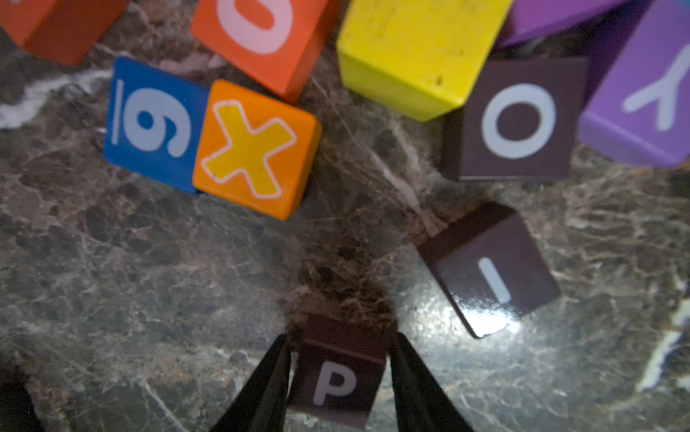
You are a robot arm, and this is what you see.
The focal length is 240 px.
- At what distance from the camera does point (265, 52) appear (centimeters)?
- about 6.4 centimeters
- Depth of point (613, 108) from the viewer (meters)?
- about 0.062 meters
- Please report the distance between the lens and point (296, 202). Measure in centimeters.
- about 7.4 centimeters
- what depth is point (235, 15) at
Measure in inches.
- about 2.5 inches
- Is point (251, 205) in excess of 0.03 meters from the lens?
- yep
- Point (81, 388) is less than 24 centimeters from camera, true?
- yep
